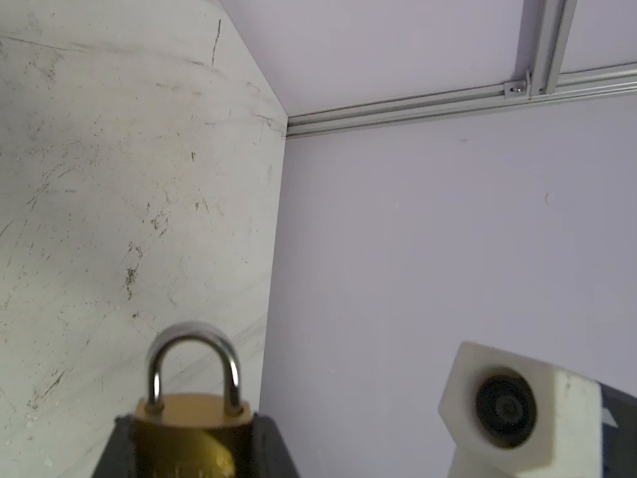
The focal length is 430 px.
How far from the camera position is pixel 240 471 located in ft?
0.284

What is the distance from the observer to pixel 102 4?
0.336m

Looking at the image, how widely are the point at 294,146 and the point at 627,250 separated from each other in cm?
49.4

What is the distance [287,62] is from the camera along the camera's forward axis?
2.307 feet

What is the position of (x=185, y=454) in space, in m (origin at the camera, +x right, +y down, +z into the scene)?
(-0.025, 0.038, 0.080)

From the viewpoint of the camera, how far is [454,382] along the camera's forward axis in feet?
0.559

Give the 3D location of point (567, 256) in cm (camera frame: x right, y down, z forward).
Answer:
(31.9, 1.7, 70.3)

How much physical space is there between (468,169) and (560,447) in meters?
0.662

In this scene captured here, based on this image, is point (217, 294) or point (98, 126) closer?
point (98, 126)

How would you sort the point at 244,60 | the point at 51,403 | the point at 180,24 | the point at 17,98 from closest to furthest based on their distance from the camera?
the point at 17,98 < the point at 51,403 < the point at 180,24 < the point at 244,60

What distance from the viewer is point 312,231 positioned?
2.622 feet

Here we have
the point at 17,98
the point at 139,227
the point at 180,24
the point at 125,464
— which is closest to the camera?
the point at 125,464

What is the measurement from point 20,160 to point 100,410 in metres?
0.209

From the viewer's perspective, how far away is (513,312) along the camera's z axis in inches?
27.52

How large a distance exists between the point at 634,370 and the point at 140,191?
0.621 m

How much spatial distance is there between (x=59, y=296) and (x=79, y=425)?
0.102m

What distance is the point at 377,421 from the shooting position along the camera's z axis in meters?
0.699

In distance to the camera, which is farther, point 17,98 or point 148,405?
point 17,98

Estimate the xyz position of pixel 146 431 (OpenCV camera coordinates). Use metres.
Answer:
(-0.035, 0.037, 0.085)

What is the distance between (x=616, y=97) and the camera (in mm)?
744

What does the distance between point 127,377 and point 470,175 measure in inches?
23.52

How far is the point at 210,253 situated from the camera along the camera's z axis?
1.738ft

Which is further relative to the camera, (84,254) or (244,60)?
(244,60)
